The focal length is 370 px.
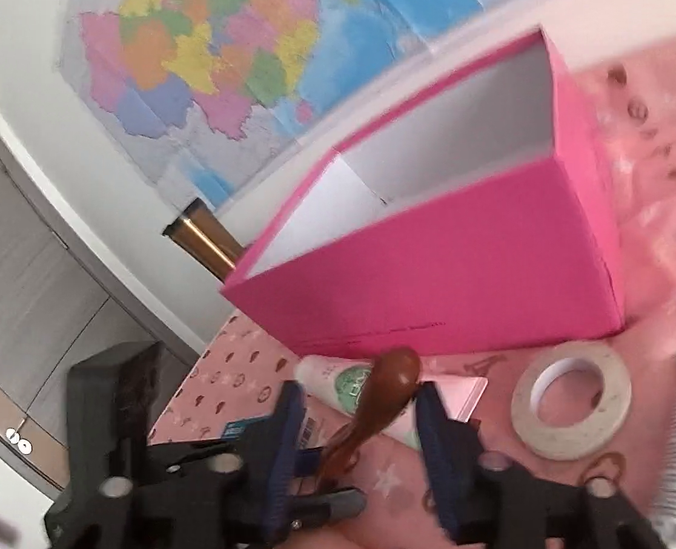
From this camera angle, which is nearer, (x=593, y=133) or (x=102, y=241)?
(x=593, y=133)

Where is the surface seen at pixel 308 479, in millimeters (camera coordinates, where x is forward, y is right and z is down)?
(223, -22, 137)

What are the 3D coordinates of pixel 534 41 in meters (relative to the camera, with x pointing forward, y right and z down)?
(0.240, 0.163, -0.203)

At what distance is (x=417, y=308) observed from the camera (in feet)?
0.668

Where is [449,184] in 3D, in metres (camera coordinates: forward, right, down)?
(0.395, 0.122, -0.102)

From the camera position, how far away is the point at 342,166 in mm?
452

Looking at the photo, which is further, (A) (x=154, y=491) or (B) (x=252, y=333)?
(B) (x=252, y=333)

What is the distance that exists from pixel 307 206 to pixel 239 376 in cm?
21.5

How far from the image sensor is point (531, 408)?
5.72 inches

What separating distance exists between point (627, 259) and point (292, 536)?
0.240 m

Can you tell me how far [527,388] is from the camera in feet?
0.506

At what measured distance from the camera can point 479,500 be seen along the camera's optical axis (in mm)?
63

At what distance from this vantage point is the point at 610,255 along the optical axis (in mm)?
137

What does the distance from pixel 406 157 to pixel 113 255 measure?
4.599 feet

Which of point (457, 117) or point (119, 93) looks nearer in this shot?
point (457, 117)

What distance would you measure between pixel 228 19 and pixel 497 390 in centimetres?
52.3

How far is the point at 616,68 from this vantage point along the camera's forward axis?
0.223m

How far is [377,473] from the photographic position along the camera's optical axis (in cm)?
19.2

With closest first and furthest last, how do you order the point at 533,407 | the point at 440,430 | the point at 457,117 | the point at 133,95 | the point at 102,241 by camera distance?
the point at 440,430 → the point at 533,407 → the point at 457,117 → the point at 133,95 → the point at 102,241

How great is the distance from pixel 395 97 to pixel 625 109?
25.4cm

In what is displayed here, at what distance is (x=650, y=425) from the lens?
100 mm

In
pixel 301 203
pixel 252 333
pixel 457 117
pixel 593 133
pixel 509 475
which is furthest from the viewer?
pixel 252 333

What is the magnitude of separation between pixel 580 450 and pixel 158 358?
22.5 cm
